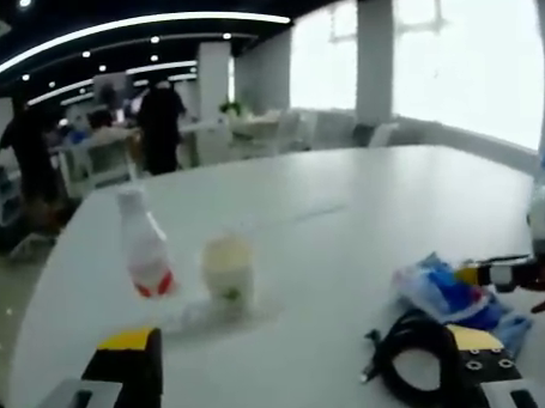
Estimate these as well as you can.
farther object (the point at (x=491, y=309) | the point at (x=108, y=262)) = point at (x=108, y=262)
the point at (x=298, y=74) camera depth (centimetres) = 411.9
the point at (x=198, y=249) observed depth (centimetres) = 44.2
